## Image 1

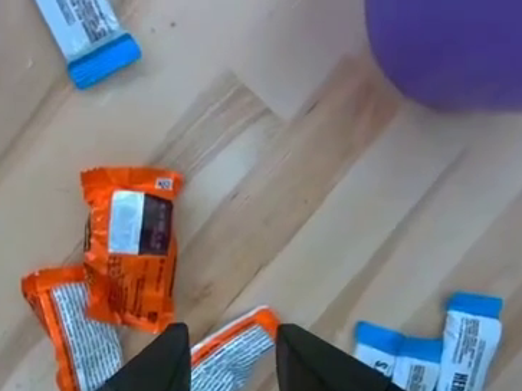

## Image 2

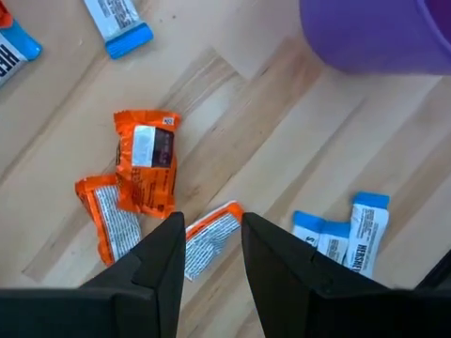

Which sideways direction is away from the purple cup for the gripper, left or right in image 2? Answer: left
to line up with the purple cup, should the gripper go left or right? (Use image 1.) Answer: right
